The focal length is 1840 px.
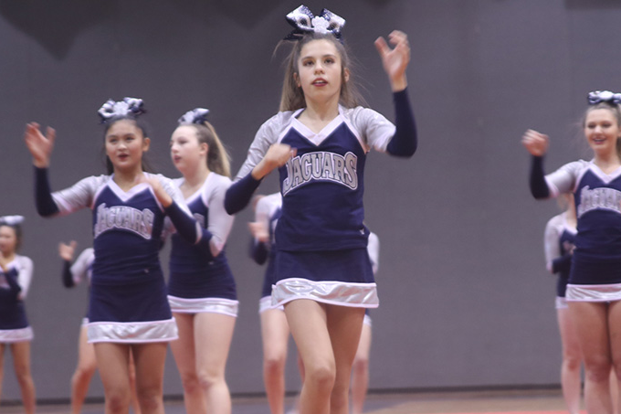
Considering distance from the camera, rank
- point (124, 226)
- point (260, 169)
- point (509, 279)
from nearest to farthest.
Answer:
point (260, 169)
point (124, 226)
point (509, 279)

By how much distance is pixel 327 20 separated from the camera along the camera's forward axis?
7334mm

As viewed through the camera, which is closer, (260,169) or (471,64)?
(260,169)

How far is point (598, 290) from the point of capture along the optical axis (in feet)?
29.5

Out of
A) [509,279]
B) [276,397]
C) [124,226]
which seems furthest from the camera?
[509,279]

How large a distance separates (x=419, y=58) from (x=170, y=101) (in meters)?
2.87

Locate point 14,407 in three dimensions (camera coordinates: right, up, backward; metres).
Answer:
(-3.36, -2.27, -20.80)

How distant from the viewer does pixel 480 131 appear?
66.3 ft

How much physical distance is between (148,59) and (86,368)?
611 centimetres

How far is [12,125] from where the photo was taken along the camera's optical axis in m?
21.0

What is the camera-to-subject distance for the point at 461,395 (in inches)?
784

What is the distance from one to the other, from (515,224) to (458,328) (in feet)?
4.27

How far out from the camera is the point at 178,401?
20.4 metres

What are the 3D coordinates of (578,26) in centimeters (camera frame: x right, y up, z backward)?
(292, 197, -2000)

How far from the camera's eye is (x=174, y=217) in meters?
8.31

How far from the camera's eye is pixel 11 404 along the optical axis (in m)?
20.9

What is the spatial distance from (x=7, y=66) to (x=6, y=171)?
3.97 feet

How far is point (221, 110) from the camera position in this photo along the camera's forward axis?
2070cm

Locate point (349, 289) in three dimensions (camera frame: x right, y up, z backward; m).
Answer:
(0.14, -0.30, -6.63)

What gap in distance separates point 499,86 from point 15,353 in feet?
22.9

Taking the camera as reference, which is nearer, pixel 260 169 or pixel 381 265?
pixel 260 169

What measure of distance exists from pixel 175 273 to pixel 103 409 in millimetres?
10504

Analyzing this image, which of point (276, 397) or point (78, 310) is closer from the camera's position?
point (276, 397)
